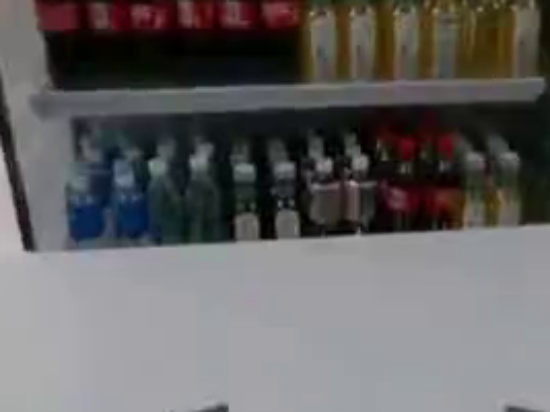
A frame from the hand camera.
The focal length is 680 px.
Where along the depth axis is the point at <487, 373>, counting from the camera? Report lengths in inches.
13.1 inches

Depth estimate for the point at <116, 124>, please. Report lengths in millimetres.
1431 millimetres

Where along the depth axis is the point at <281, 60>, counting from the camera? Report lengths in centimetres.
121.3 centimetres

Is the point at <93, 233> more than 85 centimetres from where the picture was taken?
Yep

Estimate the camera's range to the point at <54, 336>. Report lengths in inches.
15.0 inches

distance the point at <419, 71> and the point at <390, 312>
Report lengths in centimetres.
88.8 centimetres

